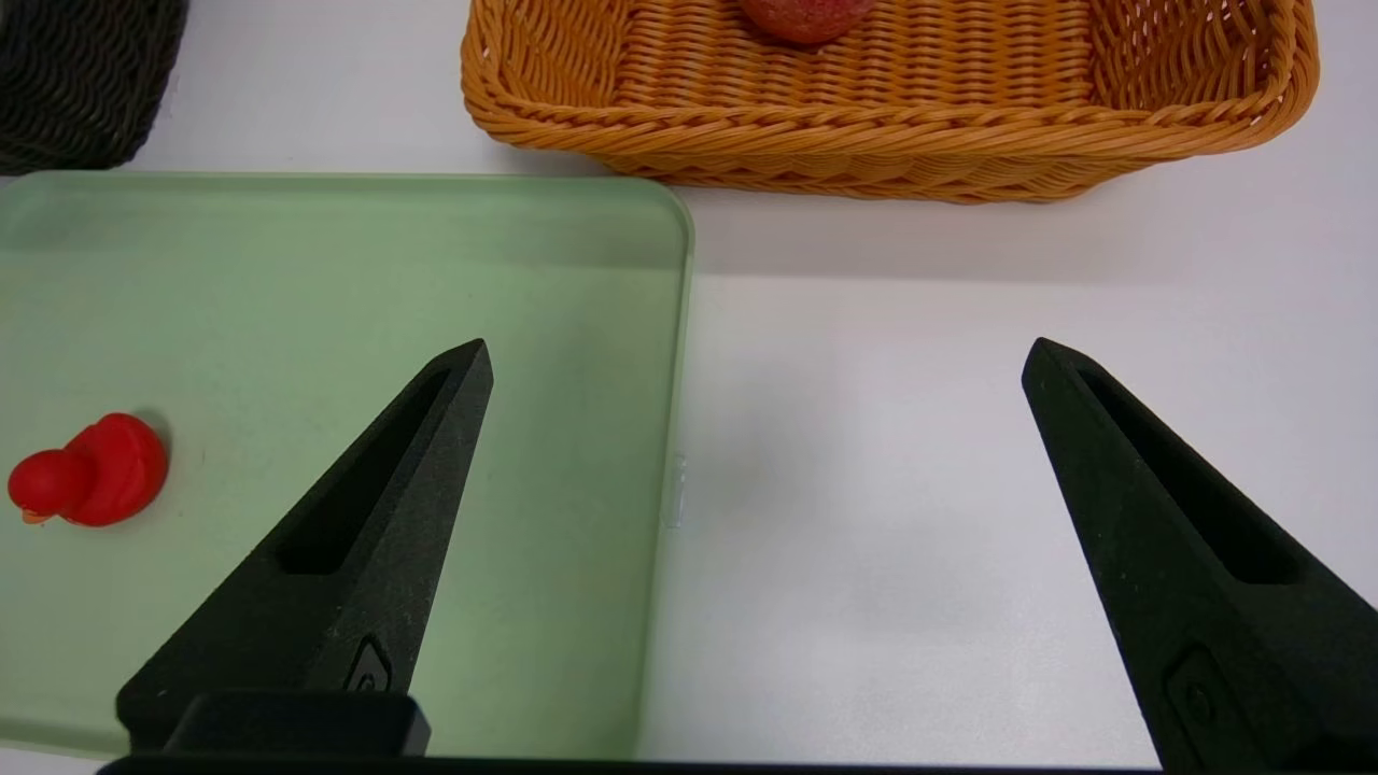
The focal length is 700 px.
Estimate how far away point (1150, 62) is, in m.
0.286
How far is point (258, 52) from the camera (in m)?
0.397
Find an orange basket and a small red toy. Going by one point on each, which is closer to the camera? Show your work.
Orange basket: pixel (973, 73), depth ≈ 32.5 cm
Small red toy: pixel (93, 480), depth ≈ 29.3 cm
Depths: 29.3 < 32.5
Answer: small red toy
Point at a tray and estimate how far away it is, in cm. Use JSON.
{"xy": [231, 305], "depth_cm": 34.5}
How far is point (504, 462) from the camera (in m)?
0.305
